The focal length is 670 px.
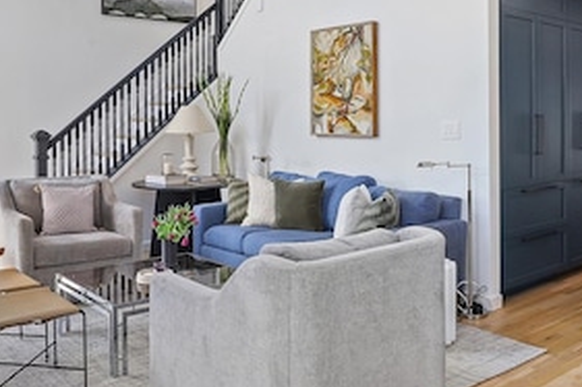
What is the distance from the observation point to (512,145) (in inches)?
187

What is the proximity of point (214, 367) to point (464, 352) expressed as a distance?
6.01 ft

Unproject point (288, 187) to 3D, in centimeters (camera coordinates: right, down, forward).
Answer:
(0, -6, 521)

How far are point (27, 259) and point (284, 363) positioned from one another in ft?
11.0

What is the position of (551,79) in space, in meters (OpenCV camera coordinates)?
(2.05, -0.89, 5.06)

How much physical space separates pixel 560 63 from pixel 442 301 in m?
3.15

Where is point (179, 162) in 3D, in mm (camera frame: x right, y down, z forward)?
(-1169, -351, 7278)

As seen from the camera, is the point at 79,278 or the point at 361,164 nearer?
the point at 79,278

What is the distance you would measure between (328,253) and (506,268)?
2735 millimetres

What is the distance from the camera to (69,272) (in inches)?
203

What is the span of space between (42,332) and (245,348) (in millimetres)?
2583

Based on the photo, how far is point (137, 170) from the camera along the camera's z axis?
7.06m

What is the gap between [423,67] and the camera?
196 inches

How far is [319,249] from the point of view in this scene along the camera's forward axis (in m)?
2.54

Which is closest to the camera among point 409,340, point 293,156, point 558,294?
point 409,340

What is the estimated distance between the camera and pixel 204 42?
740cm

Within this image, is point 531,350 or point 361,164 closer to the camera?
point 531,350

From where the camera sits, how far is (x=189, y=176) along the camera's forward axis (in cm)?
664

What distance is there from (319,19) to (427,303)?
3664 mm

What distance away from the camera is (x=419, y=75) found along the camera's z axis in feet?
16.4

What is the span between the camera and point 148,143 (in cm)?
705

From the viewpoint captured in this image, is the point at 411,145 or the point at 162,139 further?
the point at 162,139

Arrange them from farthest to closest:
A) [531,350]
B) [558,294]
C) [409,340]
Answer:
[558,294] > [531,350] > [409,340]
